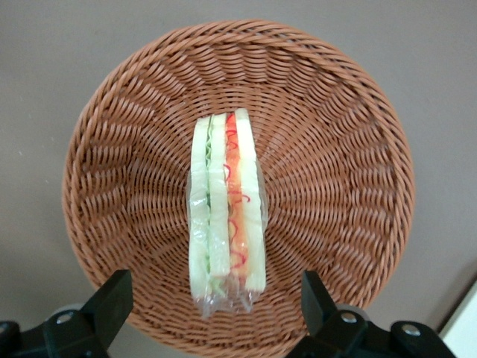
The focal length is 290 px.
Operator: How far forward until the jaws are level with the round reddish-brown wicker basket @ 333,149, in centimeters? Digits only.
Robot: 12.3
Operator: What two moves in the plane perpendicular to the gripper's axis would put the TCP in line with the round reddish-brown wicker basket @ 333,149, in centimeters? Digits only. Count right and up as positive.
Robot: [+10.1, +6.5]
